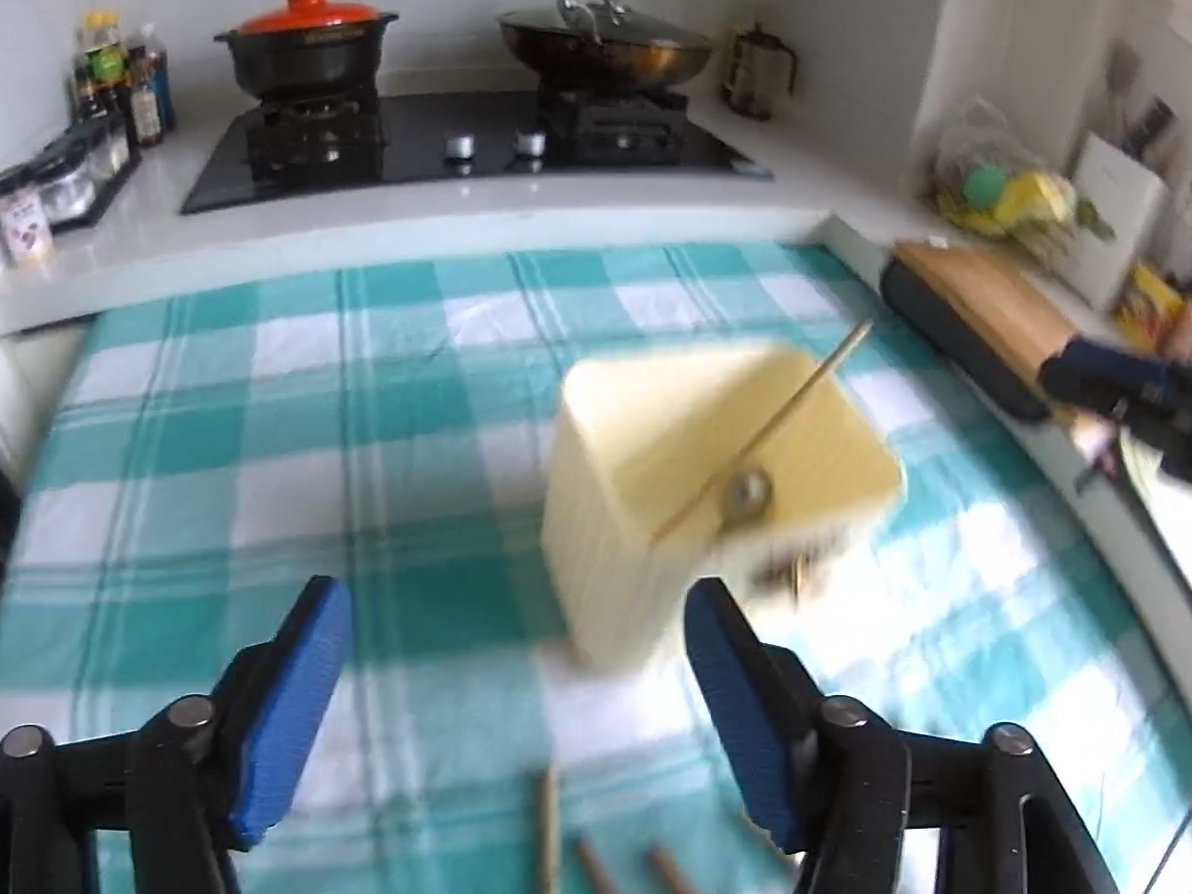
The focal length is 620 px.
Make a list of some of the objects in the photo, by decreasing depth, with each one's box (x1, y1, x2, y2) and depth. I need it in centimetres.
1. black gas stove: [182, 88, 770, 214], 69.8 cm
2. spice jar: [94, 88, 134, 175], 68.5 cm
3. black pot: [215, 13, 398, 101], 65.0 cm
4. spice jar: [68, 118, 126, 190], 61.4 cm
5. spice jar: [29, 136, 97, 223], 55.6 cm
6. wooden cutting board: [894, 241, 1080, 390], 49.1 cm
7. cream plastic container: [542, 341, 905, 672], 34.9 cm

